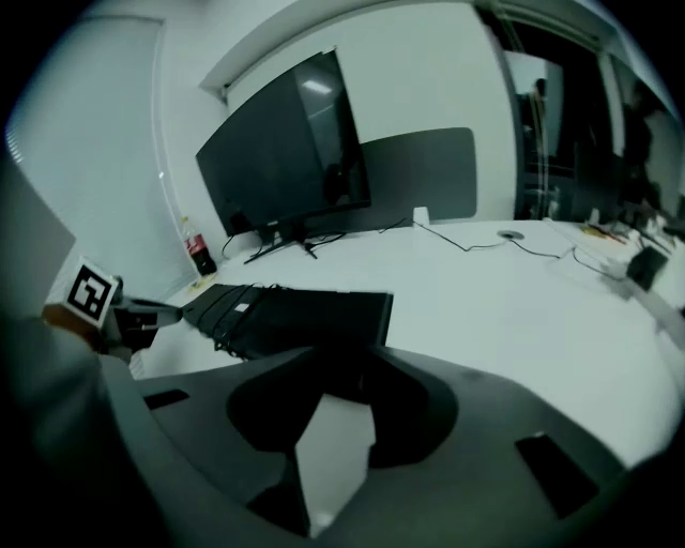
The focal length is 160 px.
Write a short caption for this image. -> Gripper's view of a white office desk
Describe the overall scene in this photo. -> A wide-angle view from a gripper shows a white desk with a large dark screen on a stand, a flat black object with cables on it, and a bottle of dark drink with a red label near the wall. A cable runs across the desk, and dark glass panels are visible at the right. The gripper's own parts fill the bottom of the frame.
I'd like to know how much farther the point at (x=240, y=150) is than the point at (x=300, y=314) from where the camera is. Report lengths in cm. Just the number. -> 17.6
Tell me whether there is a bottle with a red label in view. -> Yes, there is one.
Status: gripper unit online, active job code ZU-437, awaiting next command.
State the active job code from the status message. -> ZU-437
